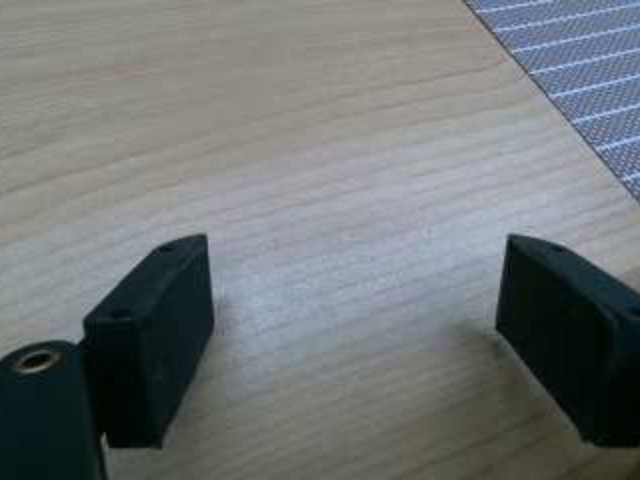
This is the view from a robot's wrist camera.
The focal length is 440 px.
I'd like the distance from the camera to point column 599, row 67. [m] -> 0.16
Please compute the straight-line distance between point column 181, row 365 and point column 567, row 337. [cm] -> 7
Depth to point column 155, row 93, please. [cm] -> 14
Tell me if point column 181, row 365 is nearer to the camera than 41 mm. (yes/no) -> no
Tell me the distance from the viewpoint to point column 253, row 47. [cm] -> 16
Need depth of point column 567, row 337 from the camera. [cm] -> 7
